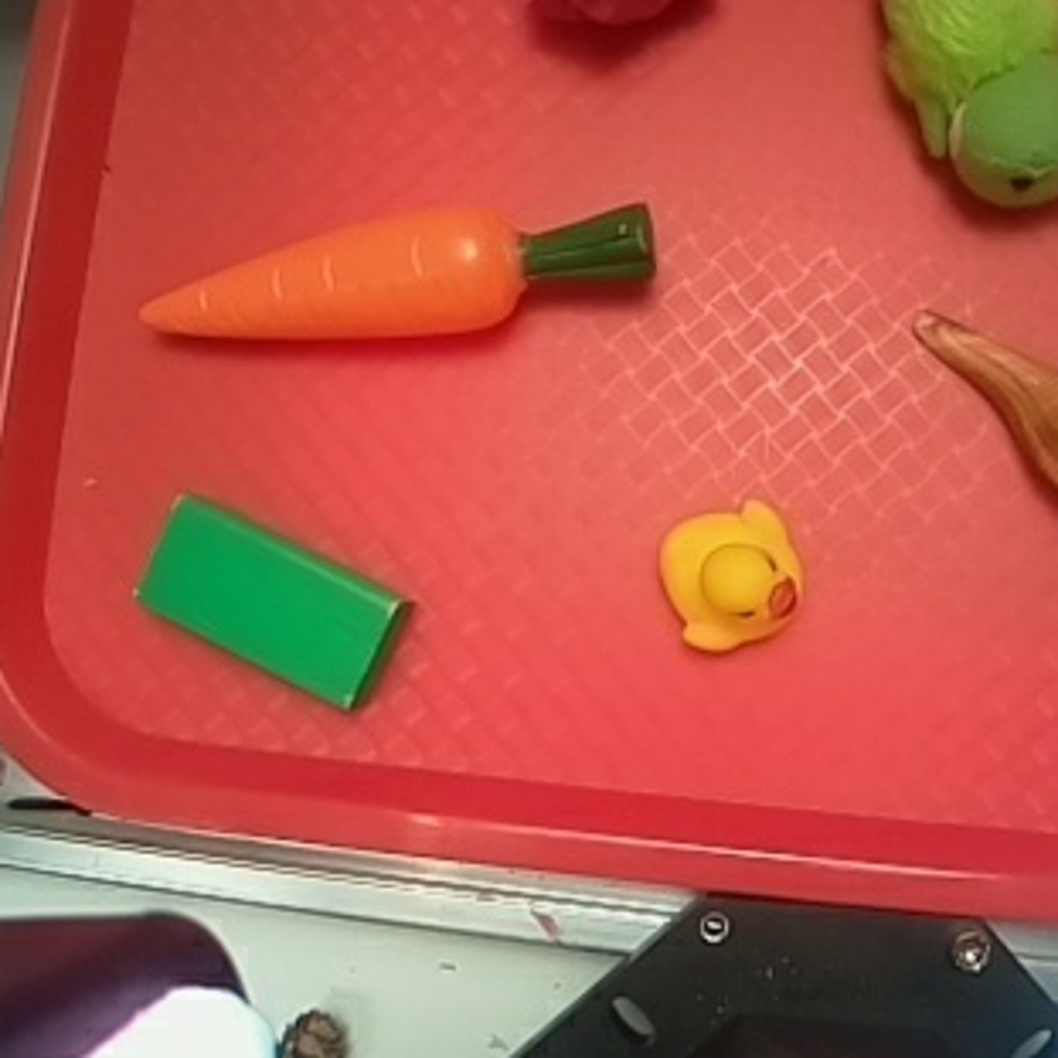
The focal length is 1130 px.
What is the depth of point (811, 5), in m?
0.288
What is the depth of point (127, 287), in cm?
29.1
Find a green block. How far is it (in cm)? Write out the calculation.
Location: (273, 603)
Edges: (158, 545), (382, 660)
Span in pixels = sqrt((382 - 158)^2 + (660 - 545)^2) = 252 px
Actual span ≈ 6.3 cm
Distance from the camera = focal length * actual span / span in pixels = 1130 * 6.3 / 252 = 28.2 cm
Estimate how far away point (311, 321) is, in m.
0.271
